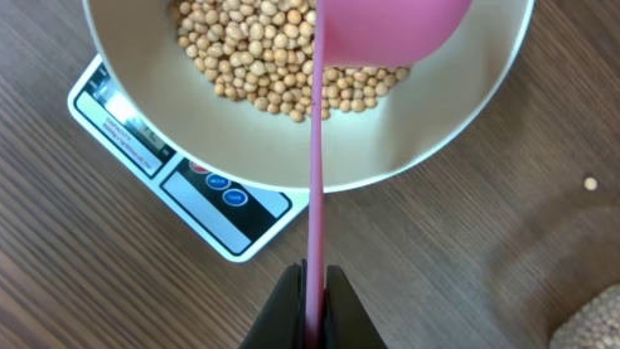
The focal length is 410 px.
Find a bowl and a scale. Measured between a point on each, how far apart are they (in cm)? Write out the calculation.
Bowl: pixel (247, 143), depth ≈ 18.7 cm
Scale: pixel (236, 213), depth ≈ 25.2 cm
Difference across the image ≈ 4.8 cm
Depth difference = 25.2 - 18.7 = 6.5 cm
Total distance = sqrt(difference across the image^2 + depth difference^2) = sqrt(4.8^2 + 6.5^2) = 8.1 cm
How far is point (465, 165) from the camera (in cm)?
25.8
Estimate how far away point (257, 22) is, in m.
0.193
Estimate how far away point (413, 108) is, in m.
0.186
